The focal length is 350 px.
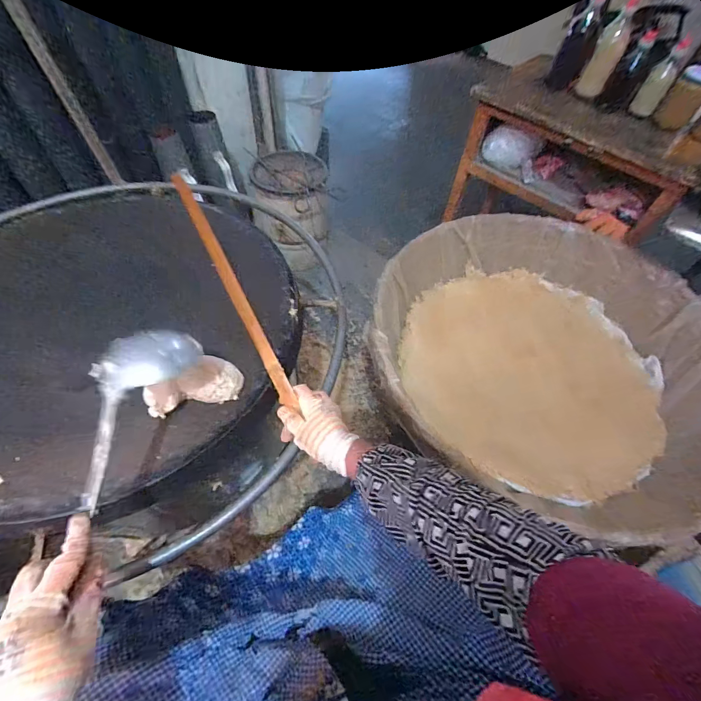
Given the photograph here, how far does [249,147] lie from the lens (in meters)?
1.391

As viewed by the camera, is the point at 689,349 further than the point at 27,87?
No

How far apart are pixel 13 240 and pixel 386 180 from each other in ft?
3.925

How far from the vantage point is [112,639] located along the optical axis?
42.8cm

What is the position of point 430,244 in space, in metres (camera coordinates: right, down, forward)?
(0.205, -0.274, 0.896)

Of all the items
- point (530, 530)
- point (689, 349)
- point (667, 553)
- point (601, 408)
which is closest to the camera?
point (530, 530)

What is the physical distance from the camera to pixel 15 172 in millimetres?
977

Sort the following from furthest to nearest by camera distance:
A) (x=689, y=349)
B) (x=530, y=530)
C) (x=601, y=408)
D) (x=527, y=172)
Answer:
(x=527, y=172) > (x=601, y=408) > (x=689, y=349) > (x=530, y=530)

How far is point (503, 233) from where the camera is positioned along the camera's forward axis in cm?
97.3

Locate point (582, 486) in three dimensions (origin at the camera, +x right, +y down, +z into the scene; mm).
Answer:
(457, 266, 683)

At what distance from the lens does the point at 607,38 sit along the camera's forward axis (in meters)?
0.892

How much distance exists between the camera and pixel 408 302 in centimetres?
89.7

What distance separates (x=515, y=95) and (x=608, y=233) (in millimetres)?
552

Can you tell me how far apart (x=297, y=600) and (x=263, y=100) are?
5.244ft

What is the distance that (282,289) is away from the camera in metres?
0.627

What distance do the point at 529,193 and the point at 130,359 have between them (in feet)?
3.793

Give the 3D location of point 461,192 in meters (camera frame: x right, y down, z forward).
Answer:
(0.382, -0.543, 1.189)

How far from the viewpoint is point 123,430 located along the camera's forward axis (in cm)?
46.4

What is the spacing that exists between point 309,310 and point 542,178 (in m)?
0.872

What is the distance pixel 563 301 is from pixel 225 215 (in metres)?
0.935

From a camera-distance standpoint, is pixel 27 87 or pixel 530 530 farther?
pixel 27 87

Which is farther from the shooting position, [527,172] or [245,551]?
[527,172]

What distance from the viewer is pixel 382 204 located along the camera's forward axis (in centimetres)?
145.1
